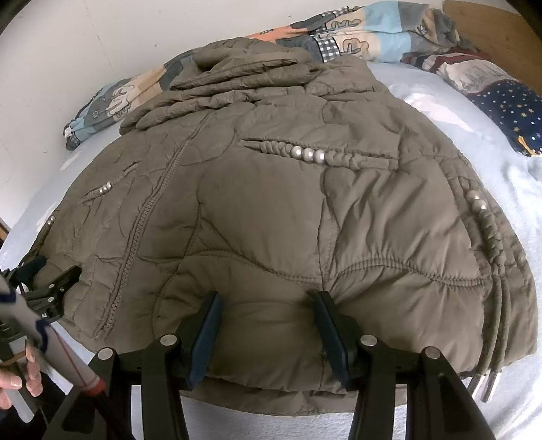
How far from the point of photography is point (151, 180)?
0.201 m

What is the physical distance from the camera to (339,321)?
0.273 ft

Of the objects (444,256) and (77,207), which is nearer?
(444,256)

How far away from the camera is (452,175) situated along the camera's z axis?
0.405ft

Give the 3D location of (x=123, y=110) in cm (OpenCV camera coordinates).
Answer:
(-59.0, -45.8, 69.0)

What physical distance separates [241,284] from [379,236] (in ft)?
0.272

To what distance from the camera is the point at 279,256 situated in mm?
128

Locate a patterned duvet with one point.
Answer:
[364,33]

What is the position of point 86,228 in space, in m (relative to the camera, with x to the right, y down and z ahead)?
(-0.208, 0.004, 0.191)

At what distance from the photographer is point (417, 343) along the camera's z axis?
0.076m

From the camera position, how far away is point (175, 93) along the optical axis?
1.061ft

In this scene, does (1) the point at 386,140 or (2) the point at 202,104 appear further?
(2) the point at 202,104

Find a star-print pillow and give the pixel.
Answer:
(520, 110)

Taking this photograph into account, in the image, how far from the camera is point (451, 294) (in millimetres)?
85

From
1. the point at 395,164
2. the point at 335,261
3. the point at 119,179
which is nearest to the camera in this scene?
the point at 335,261

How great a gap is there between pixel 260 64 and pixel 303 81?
2.79 inches

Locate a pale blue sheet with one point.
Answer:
[509, 190]

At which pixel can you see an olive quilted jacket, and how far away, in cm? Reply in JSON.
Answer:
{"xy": [272, 213], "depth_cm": 14.3}

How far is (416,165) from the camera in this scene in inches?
5.32

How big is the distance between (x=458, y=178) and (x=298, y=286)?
14.0 cm

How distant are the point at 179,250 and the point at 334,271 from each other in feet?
0.326

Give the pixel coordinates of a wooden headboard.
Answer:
[498,25]
